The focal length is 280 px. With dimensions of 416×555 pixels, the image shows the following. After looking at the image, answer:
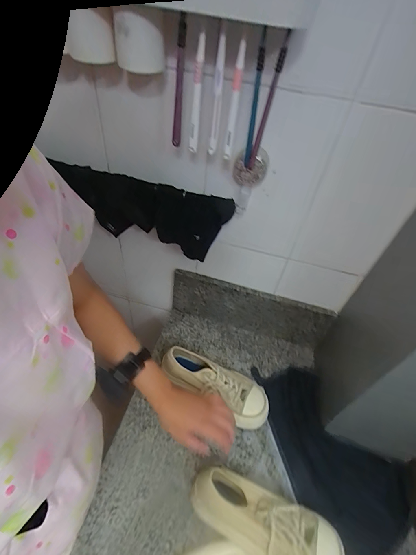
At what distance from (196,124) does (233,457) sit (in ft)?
1.984

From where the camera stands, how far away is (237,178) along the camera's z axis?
1.618ft

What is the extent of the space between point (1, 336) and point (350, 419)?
639 mm

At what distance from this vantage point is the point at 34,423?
10.46 inches

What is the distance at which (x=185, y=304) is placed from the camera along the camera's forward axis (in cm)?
76.1

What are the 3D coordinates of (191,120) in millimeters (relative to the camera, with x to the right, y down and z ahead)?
(-24, -223, 402)

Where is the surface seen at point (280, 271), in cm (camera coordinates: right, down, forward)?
(16.2, -1.3, 63.0)

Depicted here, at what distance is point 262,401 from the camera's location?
1.976ft

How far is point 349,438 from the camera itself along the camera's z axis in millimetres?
589

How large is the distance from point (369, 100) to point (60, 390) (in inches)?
20.83

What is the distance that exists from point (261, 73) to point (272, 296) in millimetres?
452

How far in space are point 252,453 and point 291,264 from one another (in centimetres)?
40.3

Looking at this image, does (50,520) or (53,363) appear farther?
(50,520)

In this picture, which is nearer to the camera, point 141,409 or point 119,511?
point 119,511

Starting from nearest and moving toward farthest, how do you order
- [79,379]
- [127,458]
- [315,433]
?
[79,379] < [127,458] < [315,433]

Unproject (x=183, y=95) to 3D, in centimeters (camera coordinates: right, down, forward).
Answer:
(-3.3, -25.1, 38.9)

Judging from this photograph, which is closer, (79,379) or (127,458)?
(79,379)

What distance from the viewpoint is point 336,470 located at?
56.5 cm

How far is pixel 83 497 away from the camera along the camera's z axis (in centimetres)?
37.2

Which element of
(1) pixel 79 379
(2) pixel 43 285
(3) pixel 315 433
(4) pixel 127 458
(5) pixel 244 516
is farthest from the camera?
(3) pixel 315 433

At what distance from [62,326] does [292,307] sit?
53.0 centimetres

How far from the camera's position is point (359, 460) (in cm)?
56.5

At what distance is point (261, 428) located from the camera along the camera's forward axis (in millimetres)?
602
